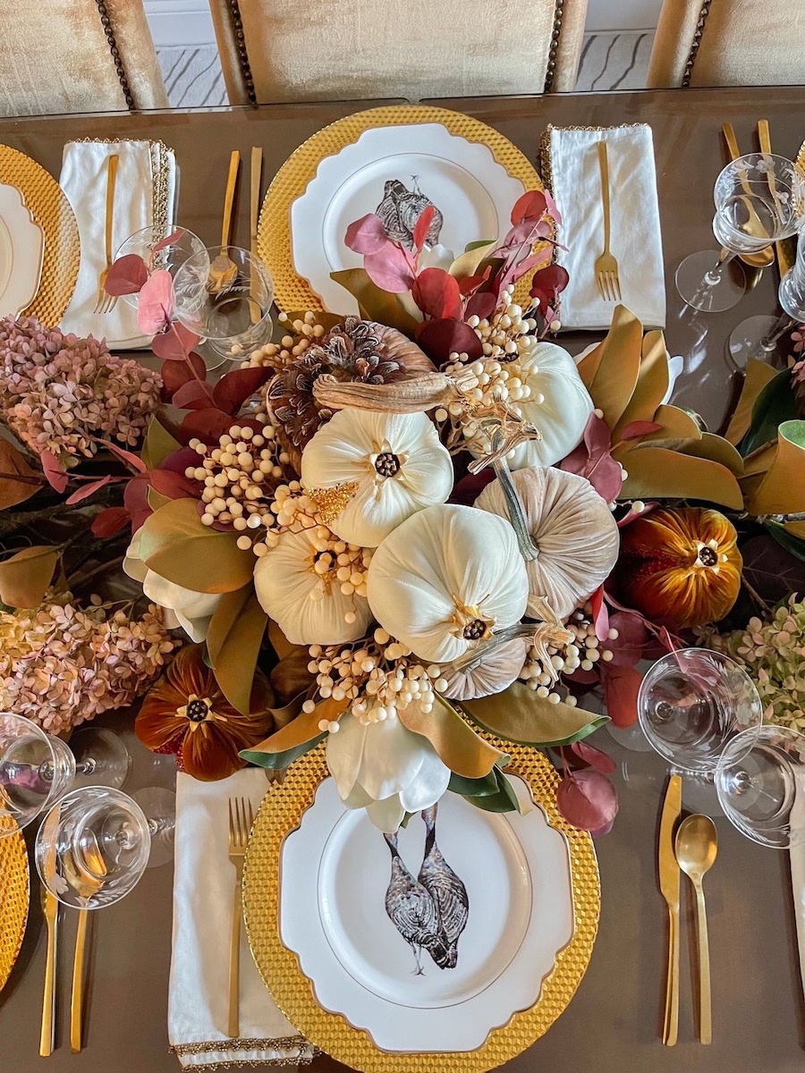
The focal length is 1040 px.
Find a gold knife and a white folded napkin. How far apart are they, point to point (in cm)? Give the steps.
Gold knife: at (673, 901), depth ≈ 93.7 cm
White folded napkin: at (213, 940), depth ≈ 93.4 cm
Difference in the image plane ≈ 41.7 cm
Depth difference = 93.7 − 93.4 = 0.3 cm
Total distance = √(difference in the image plane² + depth difference²) = √(41.7² + 0.3²) = 41.7 cm
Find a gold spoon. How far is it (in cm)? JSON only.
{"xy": [696, 869], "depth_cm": 94.4}
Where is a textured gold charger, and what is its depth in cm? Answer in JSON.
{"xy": [333, 145], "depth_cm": 114.8}
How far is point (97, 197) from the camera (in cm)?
115.0
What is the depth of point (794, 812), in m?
0.915
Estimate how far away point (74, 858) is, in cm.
93.3
